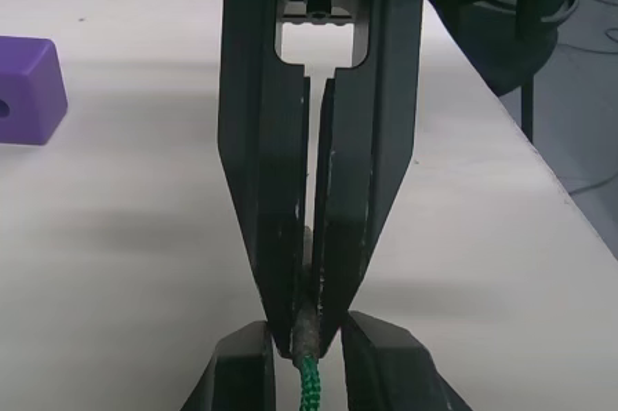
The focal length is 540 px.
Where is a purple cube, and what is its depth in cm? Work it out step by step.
Pixel: (6, 80)
Endpoints: (8, 36), (8, 142)
Size in the image = 142 - 36 = 106 px
Real size ≈ 3.7 cm
Depth = focal length * real size / size in the image = 540 * 3.7 / 106 = 18.8 cm
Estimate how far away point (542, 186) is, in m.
0.194
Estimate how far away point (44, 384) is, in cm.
12.4
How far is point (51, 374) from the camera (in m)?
0.126
